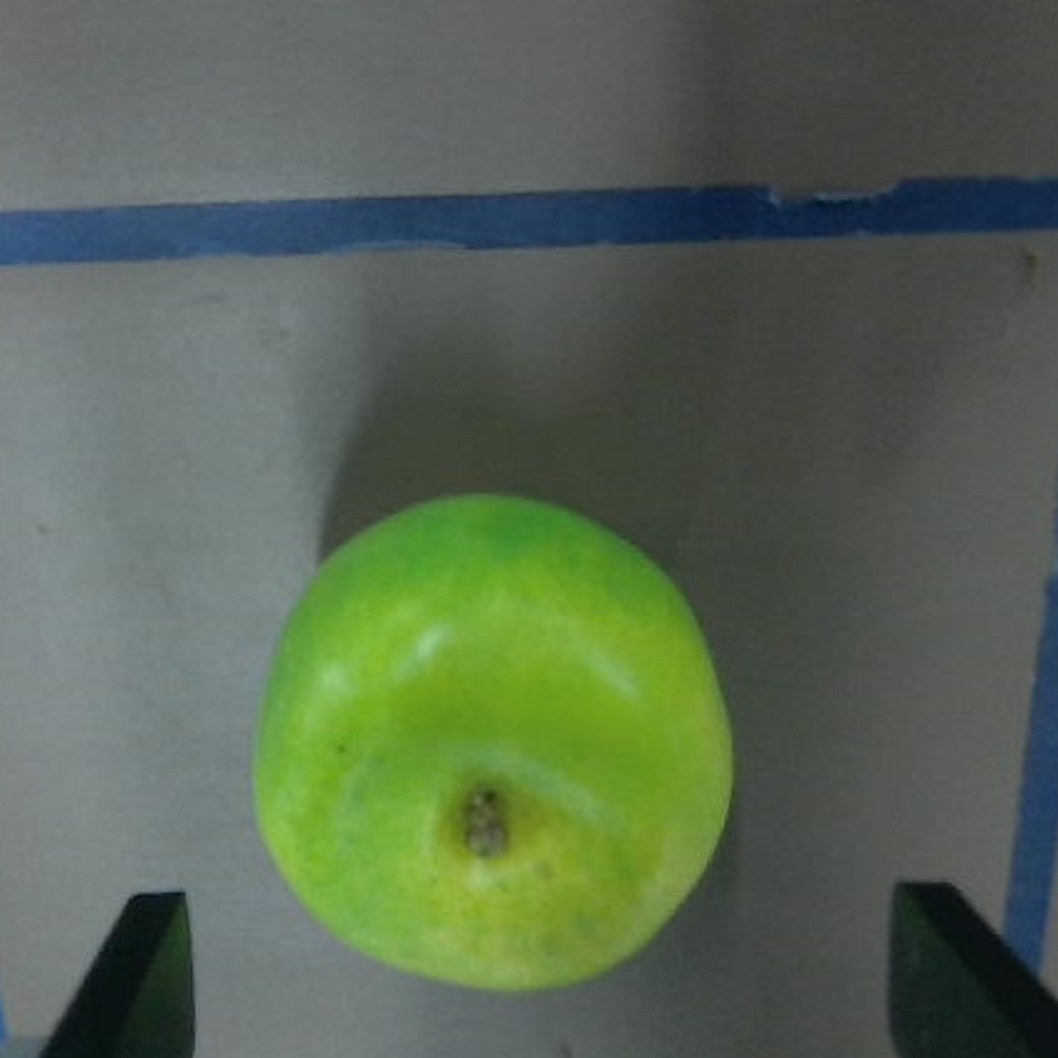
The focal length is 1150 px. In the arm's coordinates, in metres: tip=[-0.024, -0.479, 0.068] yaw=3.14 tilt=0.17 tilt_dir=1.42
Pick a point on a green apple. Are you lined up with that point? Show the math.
Green apple: pixel (490, 742)
Where the gripper would land: (527, 838)
Error right in the image ~ -0.006 m
Error up in the image ~ 0.016 m
Image right, in the arm's axes = (cos(yaw), sin(yaw)) = (cos(3.14), sin(3.14)) = (-1.000, 0.002)
Image up, in the arm's axes = (-sin(yaw), cos(yaw)) = (-0.002, -1.000)
Move = error right * image right + error up * image up = -0.006 * (-1.000, 0.002) + 0.016 * (-0.002, -1.000) = (0.006, -0.016) m
New position = tip + move = (-0.024, -0.479) + (0.006, -0.016) = (-0.018, -0.495) m
Length of the move = sqrt(0.006**2 + (-0.016)**2) = 0.017 m
Lined up (within 0.02 m)? 0.017 < 0.02, so yes
